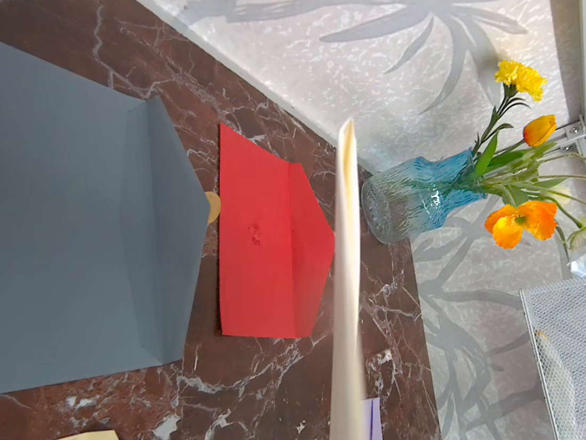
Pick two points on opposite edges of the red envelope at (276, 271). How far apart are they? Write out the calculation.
True size ≈ 21.6 cm
Edge pixels: (276, 156), (276, 337)
Size in the image = 337 − 156 = 181 px
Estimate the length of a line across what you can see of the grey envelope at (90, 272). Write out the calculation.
True size ≈ 21.8 cm
Edge pixels: (88, 376), (95, 82)
Size in the image = √((95 − 88)² + (376 − 82)²) = 294 px
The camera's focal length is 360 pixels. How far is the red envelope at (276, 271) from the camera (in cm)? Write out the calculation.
Depth = focal length × true size ÷ size in the image = 360 × 21.6 ÷ 181 = 43.0 cm
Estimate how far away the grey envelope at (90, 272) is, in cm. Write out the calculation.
Depth = focal length × true size ÷ size in the image = 360 × 21.8 ÷ 294 = 26.7 cm
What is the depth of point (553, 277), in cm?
71.6
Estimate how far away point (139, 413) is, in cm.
26.7
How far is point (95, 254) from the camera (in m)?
0.27
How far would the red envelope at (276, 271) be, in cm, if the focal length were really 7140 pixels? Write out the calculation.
Depth = focal length × true size ÷ size in the image = 7140 × 21.6 ÷ 181 = 852.1 cm
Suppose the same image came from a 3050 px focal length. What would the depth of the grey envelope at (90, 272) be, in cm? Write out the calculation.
Depth = focal length × true size ÷ size in the image = 3050 × 21.8 ÷ 294 = 226.2 cm
